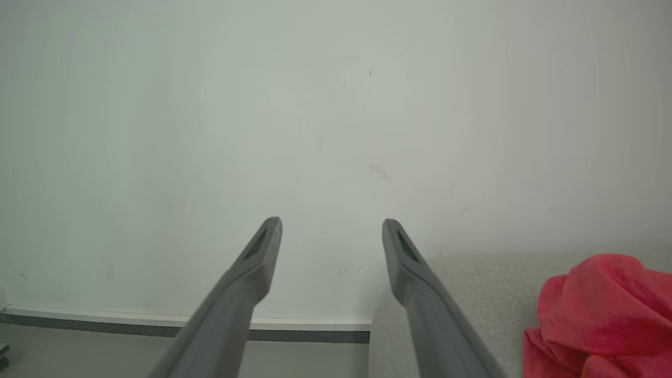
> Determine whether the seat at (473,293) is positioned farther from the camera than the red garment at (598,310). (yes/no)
Yes
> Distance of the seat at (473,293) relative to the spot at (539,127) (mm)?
325 millimetres
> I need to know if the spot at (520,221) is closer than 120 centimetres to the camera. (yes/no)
Yes
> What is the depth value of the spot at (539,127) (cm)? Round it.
42 centimetres
